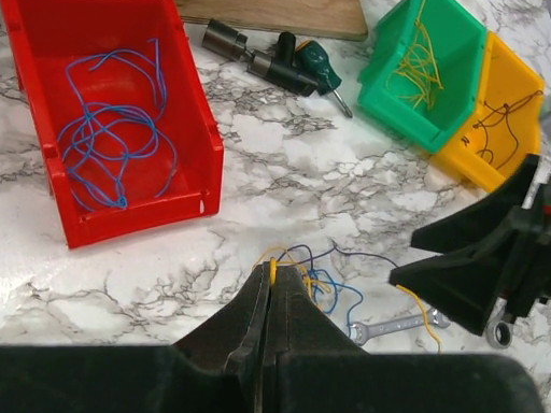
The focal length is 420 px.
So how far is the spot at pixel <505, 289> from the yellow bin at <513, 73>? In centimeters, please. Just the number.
41.4
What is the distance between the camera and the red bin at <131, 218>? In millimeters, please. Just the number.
323
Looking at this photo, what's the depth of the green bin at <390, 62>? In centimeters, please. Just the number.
45.5
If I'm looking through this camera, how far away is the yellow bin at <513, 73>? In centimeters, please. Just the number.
56.3
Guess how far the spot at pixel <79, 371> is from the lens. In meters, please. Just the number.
0.032
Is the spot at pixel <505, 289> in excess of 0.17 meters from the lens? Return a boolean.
true
